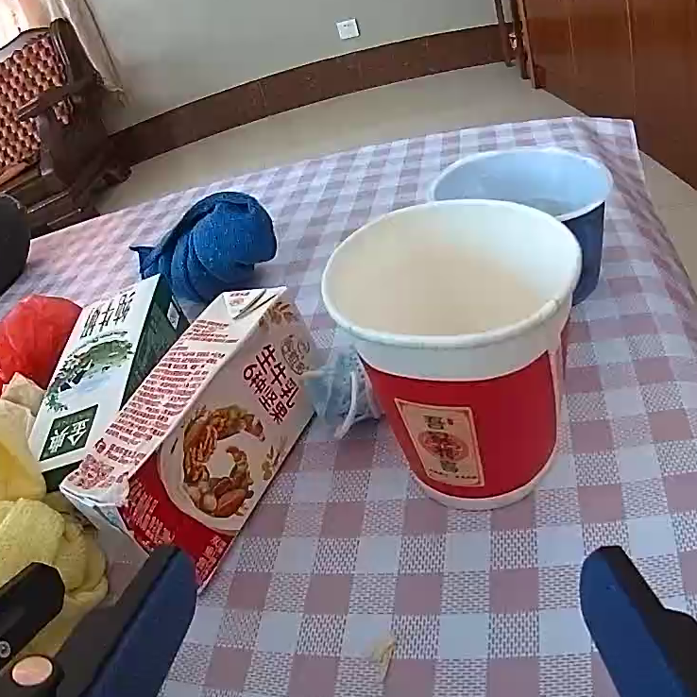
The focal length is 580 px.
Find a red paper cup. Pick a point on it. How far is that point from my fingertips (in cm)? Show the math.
Where the fingertips would meet: pixel (390, 555), depth: about 12.9 cm
Red paper cup: pixel (450, 297), depth: about 17.2 cm
Forward = object depth - fingertip depth = 17.2 - 12.9 = 4.3 cm
Right of the fingertips: about 1.9 cm
Down from the fingertips: about -6.6 cm
Total distance = sqrt(forward^2 + right^2 + down^2) = sqrt(4.3^2 + 1.9^2 + (-6.6)^2) = 8.1 cm
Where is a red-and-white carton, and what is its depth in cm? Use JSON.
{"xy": [198, 442], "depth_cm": 18.7}
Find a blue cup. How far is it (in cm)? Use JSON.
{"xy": [555, 181], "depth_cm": 26.6}
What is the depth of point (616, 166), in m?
0.370
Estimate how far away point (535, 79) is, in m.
1.903
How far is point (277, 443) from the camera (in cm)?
21.7
